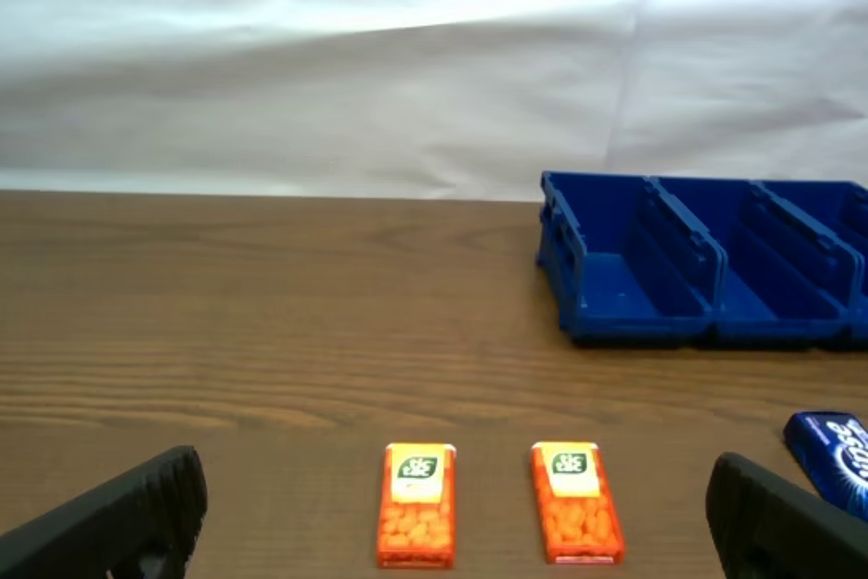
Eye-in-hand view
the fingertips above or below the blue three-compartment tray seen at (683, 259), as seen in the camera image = below
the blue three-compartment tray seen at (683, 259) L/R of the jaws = right
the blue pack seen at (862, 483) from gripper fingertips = 280 mm
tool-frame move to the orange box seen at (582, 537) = 59 mm to the right, 141 mm down, 102 mm forward
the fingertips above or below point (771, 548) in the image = above
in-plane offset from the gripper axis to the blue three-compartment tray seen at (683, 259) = 161 mm to the right, 81 mm down
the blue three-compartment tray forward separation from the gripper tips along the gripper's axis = 303 mm
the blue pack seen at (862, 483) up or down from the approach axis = down
